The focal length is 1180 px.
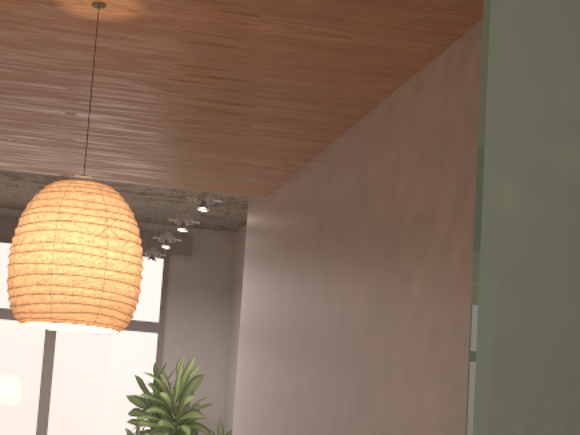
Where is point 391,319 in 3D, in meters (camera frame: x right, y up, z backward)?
(0.36, -0.36, -4.22)

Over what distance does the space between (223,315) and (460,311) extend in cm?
731

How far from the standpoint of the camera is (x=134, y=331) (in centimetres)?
1057

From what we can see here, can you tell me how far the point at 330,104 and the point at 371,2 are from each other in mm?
1090

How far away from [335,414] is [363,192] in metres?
0.90

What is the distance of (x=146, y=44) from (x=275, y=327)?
2212mm

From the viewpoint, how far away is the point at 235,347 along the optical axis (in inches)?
410

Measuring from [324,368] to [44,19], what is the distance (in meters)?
1.95

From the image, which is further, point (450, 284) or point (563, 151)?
point (450, 284)

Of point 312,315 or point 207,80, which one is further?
point 312,315

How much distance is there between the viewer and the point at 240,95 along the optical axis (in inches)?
182

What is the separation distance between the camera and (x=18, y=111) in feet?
16.4

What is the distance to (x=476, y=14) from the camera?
3.67 meters

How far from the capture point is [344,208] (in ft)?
16.2

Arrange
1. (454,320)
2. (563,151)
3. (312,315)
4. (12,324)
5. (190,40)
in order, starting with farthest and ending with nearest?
(12,324) → (312,315) → (190,40) → (454,320) → (563,151)

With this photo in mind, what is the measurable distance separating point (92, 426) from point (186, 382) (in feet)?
5.71

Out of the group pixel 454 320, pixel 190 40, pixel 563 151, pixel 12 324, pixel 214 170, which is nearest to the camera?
pixel 563 151

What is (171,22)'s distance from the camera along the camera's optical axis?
385cm

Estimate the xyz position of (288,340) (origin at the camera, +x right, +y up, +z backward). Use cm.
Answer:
(-1, -59, -563)

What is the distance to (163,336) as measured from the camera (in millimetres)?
10617

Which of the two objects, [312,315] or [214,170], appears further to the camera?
[214,170]

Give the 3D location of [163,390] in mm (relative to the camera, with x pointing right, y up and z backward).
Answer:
(-974, -1330, -8967)

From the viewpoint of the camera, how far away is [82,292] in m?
3.36
